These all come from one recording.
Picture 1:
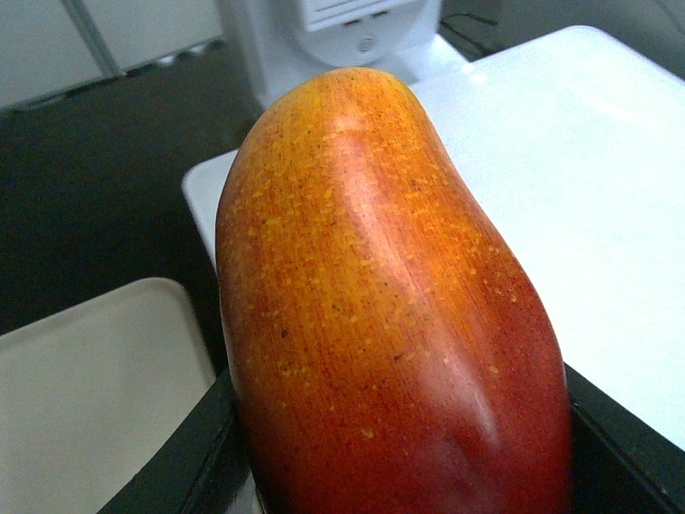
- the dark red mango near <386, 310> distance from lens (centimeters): 6
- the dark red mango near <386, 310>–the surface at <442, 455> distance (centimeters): 2
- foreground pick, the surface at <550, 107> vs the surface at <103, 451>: surface at <103, 451>
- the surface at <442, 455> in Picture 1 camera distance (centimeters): 6
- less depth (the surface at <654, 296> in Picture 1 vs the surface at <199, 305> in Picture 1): surface at <654, 296> in Picture 1
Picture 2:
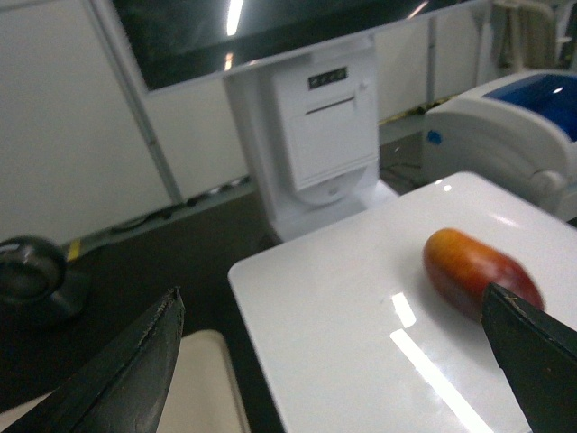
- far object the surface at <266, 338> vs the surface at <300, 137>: surface at <300, 137>
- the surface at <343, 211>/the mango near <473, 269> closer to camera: mango near <473, 269>
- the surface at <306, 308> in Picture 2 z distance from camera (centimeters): 37
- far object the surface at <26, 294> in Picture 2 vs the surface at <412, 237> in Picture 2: surface at <26, 294> in Picture 2
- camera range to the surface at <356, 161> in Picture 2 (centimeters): 47
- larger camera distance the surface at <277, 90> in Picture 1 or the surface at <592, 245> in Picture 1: surface at <277, 90> in Picture 1
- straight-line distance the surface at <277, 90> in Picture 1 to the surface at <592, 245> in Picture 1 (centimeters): 27
